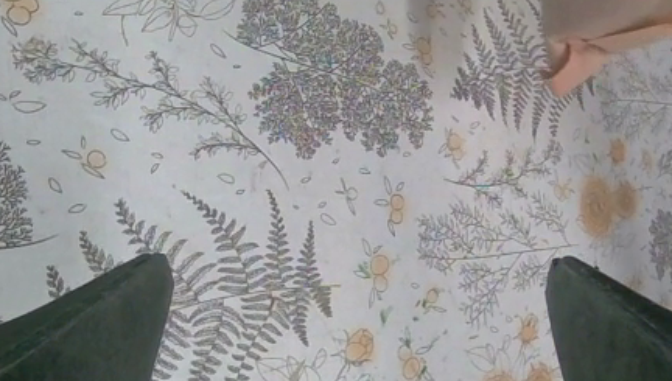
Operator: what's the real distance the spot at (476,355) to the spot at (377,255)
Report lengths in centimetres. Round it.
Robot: 10
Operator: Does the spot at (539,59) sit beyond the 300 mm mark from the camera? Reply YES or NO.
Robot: YES
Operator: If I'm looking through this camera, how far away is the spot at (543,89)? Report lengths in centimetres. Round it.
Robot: 46
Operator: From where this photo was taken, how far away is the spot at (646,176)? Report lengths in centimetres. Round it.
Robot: 53
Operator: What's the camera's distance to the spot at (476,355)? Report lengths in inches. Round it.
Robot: 16
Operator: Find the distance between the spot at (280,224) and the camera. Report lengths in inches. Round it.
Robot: 13
